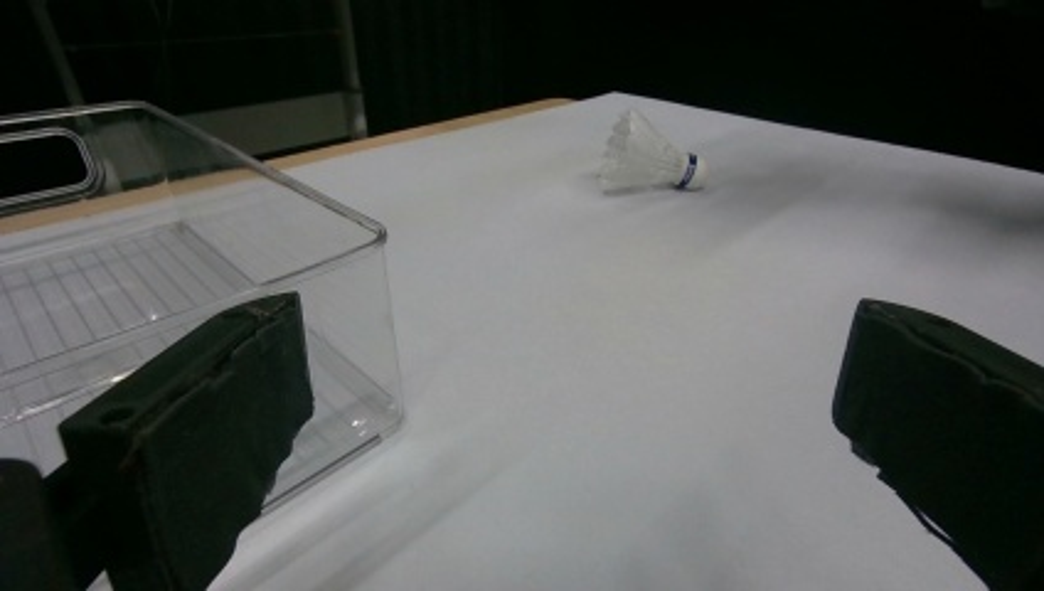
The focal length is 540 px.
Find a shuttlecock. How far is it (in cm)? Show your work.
Position in the image: (646, 156)
Edges: (650, 123), (652, 187)
Span in pixels = sqrt((652 - 650)**2 + (187 - 123)**2) = 64 px
Physical span ~ 4.7 cm
Depth = focal length * physical span / span in pixels = 540 * 4.7 / 64 = 39.7 cm
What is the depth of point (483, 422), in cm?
20.4
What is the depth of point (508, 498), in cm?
17.5
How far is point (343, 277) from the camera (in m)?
0.153
